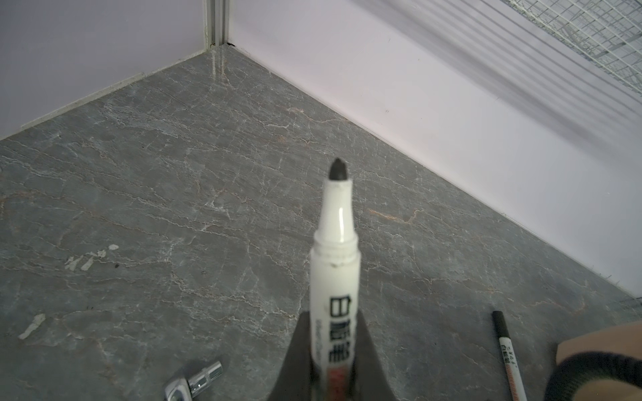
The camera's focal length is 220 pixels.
Please tell me whether the spot at pixel (x=418, y=162) or the spot at pixel (x=264, y=140) is farther from the camera.
The spot at pixel (x=418, y=162)
Please tell me whether the spot at pixel (x=453, y=28) or the spot at pixel (x=99, y=267) is farther from the camera.
The spot at pixel (x=453, y=28)
Please tell me whether the spot at pixel (x=585, y=112) or the spot at pixel (x=161, y=370) is farther from the camera.
The spot at pixel (x=585, y=112)
How far is the spot at pixel (x=464, y=54) from where the picture was taken? In metres, please.
0.392 meters
How far is the spot at pixel (x=453, y=28) from the spot at pixel (x=264, y=140)? In metres, please.
0.358 meters
Let me check the distance from the spot at pixel (x=585, y=112) to the spot at pixel (x=161, y=370). In metres, please.
0.674 meters
